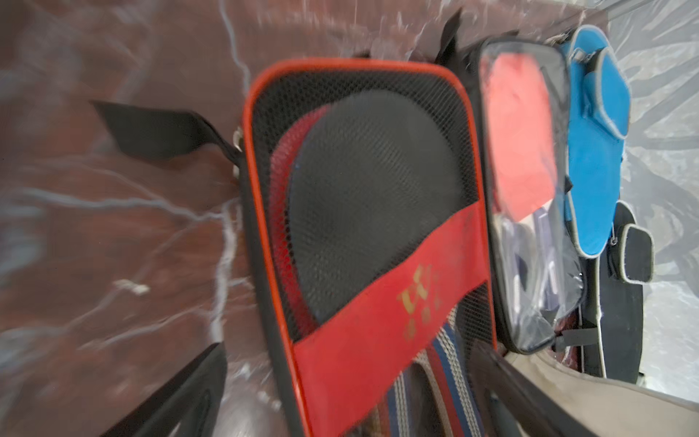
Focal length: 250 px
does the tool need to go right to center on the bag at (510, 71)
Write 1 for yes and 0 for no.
1
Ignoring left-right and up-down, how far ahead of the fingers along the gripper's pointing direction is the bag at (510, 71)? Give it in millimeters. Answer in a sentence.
For the fingertips to be even with the bag at (510, 71), the arm must advance 199 mm.
